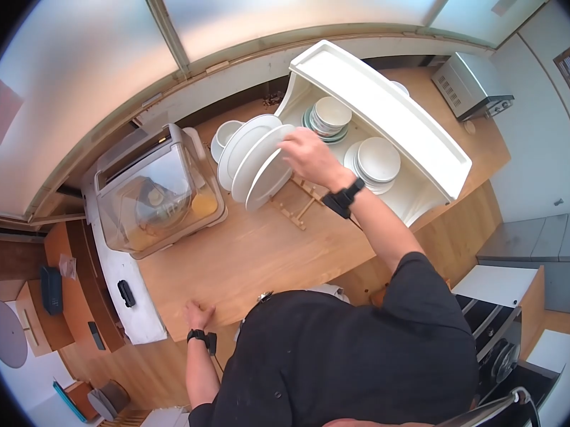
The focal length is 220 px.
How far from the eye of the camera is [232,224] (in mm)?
695

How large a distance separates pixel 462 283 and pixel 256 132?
189.2cm

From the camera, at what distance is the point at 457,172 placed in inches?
17.68

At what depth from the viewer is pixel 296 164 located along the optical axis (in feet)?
1.425

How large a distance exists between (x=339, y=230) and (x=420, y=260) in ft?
1.273

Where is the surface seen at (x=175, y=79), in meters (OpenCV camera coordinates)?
(-0.285, -0.339, 0.429)

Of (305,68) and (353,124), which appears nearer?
(305,68)

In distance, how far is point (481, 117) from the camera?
0.796 m

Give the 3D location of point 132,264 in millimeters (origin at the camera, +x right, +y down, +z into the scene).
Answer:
(-603, 194, 689)

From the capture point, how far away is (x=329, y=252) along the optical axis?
708 mm

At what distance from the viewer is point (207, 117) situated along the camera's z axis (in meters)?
0.720

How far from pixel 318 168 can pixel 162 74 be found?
543mm

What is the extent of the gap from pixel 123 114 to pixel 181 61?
0.209 m

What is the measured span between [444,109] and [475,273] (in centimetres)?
154.9

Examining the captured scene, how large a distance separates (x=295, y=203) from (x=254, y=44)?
0.499m

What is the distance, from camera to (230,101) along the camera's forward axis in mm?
708

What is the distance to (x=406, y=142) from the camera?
46.5 centimetres

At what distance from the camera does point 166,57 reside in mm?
458

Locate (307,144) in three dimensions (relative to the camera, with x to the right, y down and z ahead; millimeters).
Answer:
(43, -134, 408)
